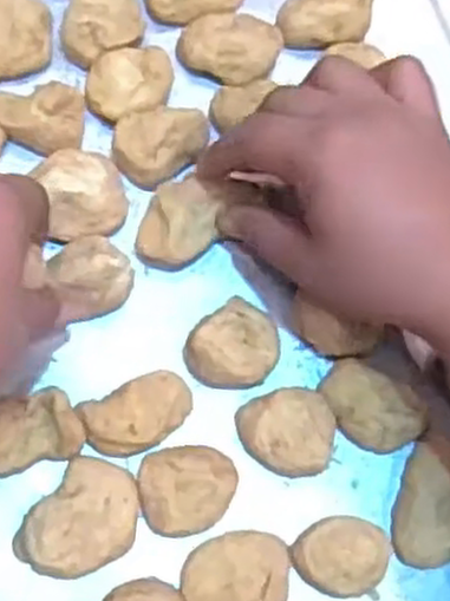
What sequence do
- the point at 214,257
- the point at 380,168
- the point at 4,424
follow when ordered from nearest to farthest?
the point at 380,168, the point at 4,424, the point at 214,257

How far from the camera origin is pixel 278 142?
354 millimetres

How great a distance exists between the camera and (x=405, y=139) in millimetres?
346

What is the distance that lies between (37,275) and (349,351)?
14.7 cm

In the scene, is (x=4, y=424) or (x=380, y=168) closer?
(x=380, y=168)

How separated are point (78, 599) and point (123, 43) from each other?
25.1 cm

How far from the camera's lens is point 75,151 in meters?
0.401

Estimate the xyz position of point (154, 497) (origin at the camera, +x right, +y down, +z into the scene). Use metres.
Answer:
(-0.030, 0.083, 0.372)

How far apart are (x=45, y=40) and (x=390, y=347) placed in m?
0.213

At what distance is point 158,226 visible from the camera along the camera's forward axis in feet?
1.324

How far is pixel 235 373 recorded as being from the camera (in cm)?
38.6

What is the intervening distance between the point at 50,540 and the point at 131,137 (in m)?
0.181

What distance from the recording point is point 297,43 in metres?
0.444

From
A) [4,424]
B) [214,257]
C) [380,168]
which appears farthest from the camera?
[214,257]

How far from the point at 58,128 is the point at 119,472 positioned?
0.156 metres

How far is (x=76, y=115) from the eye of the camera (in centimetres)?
42.0

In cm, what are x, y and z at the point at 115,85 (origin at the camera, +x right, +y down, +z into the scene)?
(-5.1, -9.8, 41.7)

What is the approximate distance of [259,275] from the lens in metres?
0.422

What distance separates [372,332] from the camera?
40.7 cm

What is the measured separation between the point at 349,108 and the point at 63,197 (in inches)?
5.03

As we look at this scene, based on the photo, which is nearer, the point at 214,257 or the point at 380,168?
the point at 380,168

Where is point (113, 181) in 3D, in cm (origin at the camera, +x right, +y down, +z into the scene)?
(-5.1, -5.4, 40.9)
